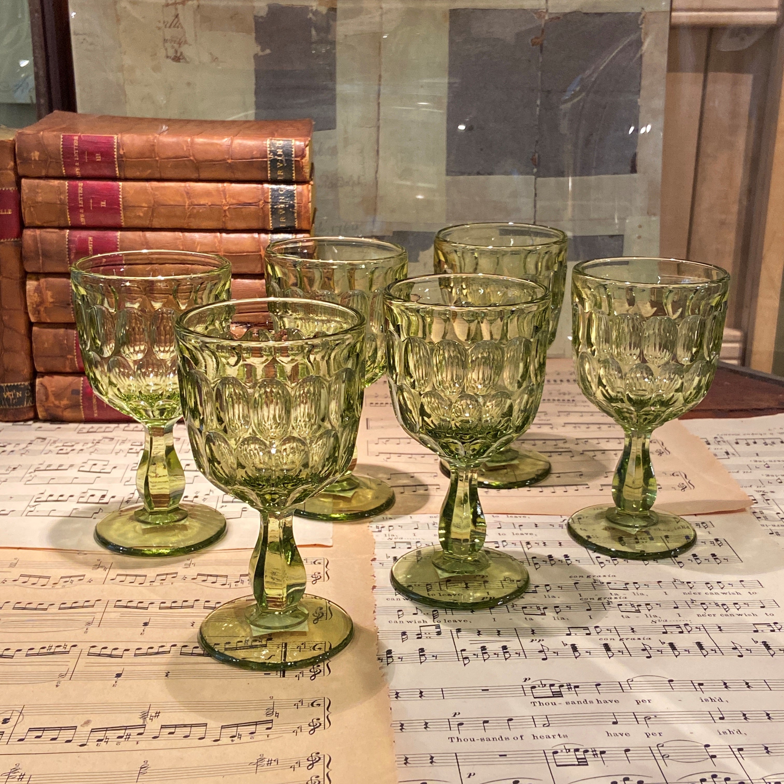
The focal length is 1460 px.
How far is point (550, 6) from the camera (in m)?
0.96
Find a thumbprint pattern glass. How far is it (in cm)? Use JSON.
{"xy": [273, 455], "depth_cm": 59.8}
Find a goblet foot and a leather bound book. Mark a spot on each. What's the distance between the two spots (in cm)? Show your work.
Goblet foot: pixel (275, 644), depth ≈ 62.6 cm
Leather bound book: pixel (165, 149), depth ≈ 83.8 cm
Gap across the image ≈ 26.0 cm
Depth gap = 83.8 - 62.6 = 21.2 cm
Straight-line distance = sqrt(gap across the image^2 + depth gap^2) = sqrt(26.0^2 + 21.2^2) = 33.5 cm
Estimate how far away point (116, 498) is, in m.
0.77
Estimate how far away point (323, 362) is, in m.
0.59
